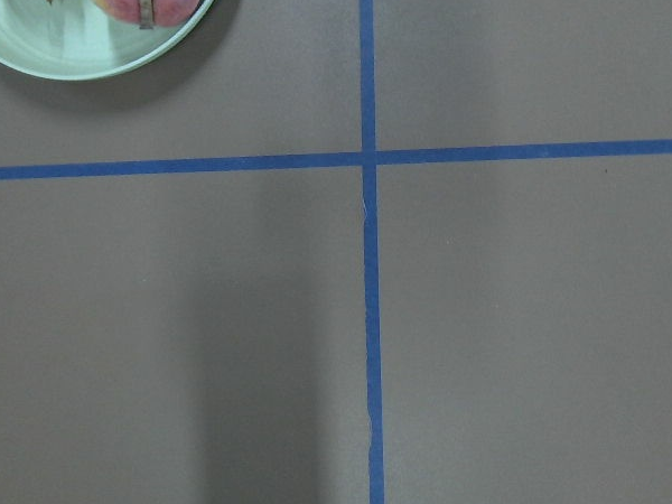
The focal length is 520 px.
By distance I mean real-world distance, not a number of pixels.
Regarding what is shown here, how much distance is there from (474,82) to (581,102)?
78mm

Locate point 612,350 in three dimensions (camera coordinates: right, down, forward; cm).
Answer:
(19.3, 6.9, 36.4)

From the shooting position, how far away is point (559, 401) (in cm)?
36.6

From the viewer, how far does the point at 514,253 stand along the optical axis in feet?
1.217

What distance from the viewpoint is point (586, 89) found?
0.371 metres

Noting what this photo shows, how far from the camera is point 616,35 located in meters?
0.371

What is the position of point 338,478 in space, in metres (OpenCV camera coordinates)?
(0.002, 0.163, 0.374)

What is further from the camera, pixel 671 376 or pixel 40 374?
pixel 40 374

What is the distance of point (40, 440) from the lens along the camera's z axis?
0.388m

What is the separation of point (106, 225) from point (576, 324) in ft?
1.153

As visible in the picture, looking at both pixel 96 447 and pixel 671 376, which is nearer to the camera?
pixel 671 376

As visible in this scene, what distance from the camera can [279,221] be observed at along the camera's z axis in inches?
15.07

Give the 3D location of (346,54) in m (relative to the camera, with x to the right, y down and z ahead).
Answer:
(0.008, -0.148, 0.384)

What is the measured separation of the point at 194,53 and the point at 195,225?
13.3cm

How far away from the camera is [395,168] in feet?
1.241

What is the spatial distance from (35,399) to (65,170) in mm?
176

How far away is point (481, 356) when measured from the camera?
0.370m

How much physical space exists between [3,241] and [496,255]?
0.373 m

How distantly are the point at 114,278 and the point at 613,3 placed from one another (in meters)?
0.419

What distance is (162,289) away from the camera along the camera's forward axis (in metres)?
0.387
